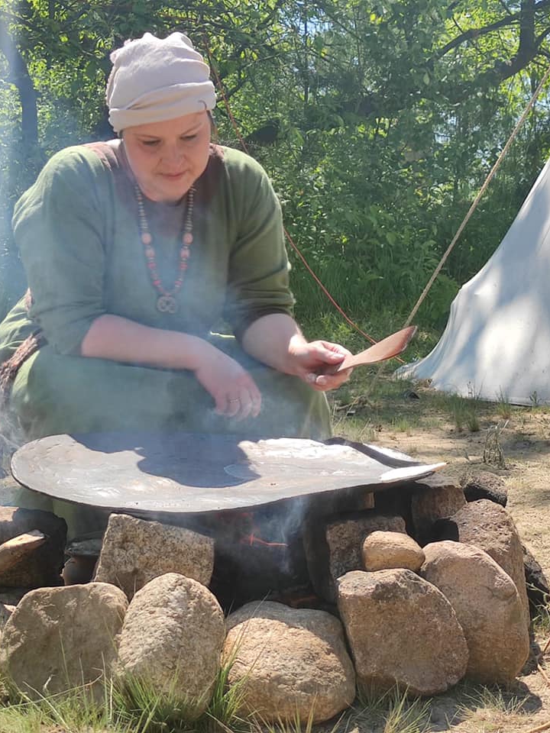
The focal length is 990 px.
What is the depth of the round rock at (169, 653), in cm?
169.7
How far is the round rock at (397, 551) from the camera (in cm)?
197.2
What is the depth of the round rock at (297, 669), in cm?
177.8
